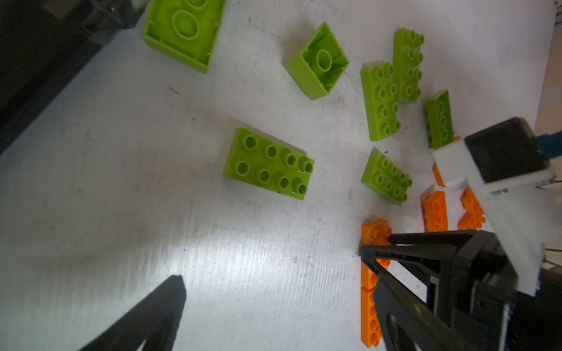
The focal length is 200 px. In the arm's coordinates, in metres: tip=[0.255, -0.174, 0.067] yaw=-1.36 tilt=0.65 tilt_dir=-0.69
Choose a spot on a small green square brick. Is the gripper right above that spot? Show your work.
Small green square brick: pixel (319, 63)
Where the gripper would land: (241, 244)
Error right in the image ≈ 0.052 m
Error up in the image ≈ 0.120 m
Image right, in the arm's axes = (cos(yaw), sin(yaw)) = (cos(-1.36), sin(-1.36)) = (0.209, -0.978)
Image up, in the arm's axes = (-sin(yaw), cos(yaw)) = (0.978, 0.209)
Move = error right × image right + error up × image up = 0.052 × (0.209, -0.978) + 0.120 × (0.978, 0.209) = (0.128, -0.026) m
Goal = tip + move = (0.255, -0.174) + (0.128, -0.026) = (0.383, -0.200) m
Length of the move = √(0.128² + (-0.026)²) = 0.131 m
Lined up (within 0.02 m)? 0.131 ≥ 0.02, so no
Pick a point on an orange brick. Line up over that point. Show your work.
Orange brick: pixel (434, 206)
Where the gripper would land: (241, 244)
Error right in the image ≈ 0.246 m
Error up in the image ≈ -0.002 m
Image right, in the arm's axes = (cos(yaw), sin(yaw)) = (cos(-1.36), sin(-1.36)) = (0.209, -0.978)
Image up, in the arm's axes = (-sin(yaw), cos(yaw)) = (0.978, 0.209)
Move = error right × image right + error up × image up = 0.246 × (0.209, -0.978) + (-0.002) × (0.978, 0.209) = (0.049, -0.241) m
Goal = tip + move = (0.255, -0.174) + (0.049, -0.241) = (0.304, -0.415) m
Length of the move = √(0.049² + (-0.241)²) = 0.246 m
Lined up before the move (within 0.02 m)? 0.246 ≥ 0.02, so no
